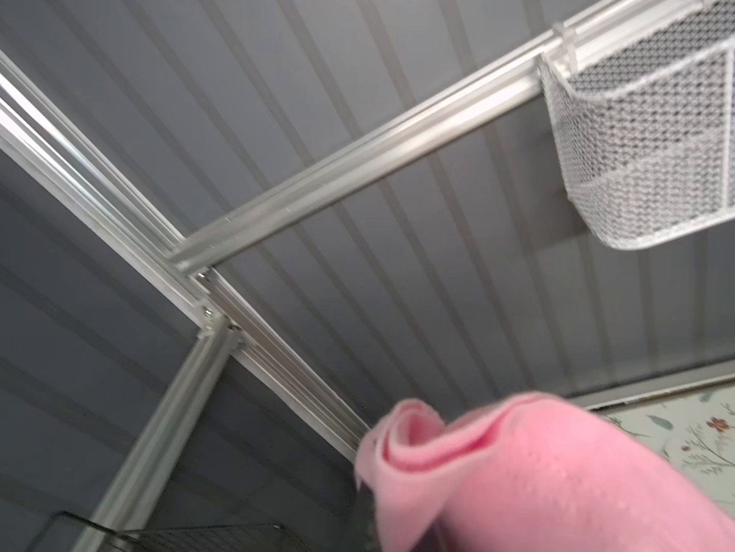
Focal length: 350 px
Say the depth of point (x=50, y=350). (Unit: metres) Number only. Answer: 0.330
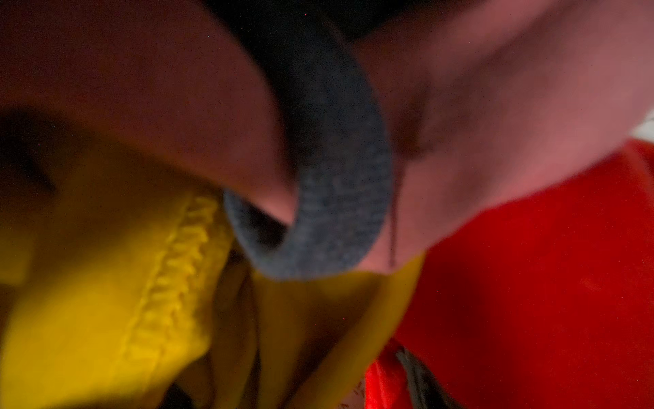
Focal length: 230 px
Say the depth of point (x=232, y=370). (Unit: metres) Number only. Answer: 0.071
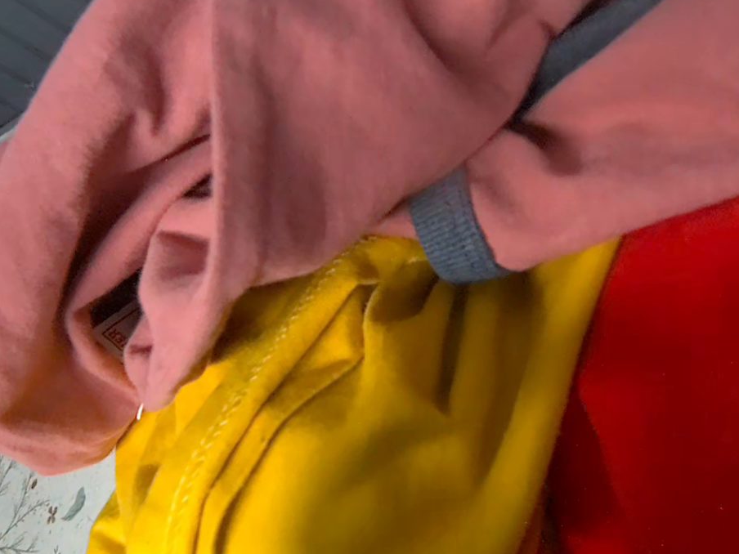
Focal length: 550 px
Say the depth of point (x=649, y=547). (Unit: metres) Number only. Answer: 0.095
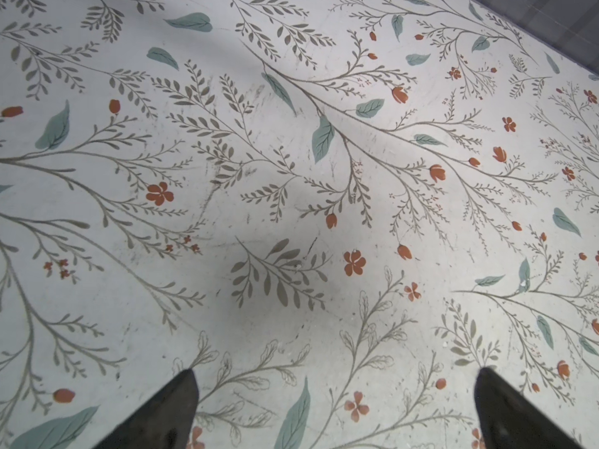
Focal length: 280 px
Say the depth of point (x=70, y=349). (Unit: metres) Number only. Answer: 0.153
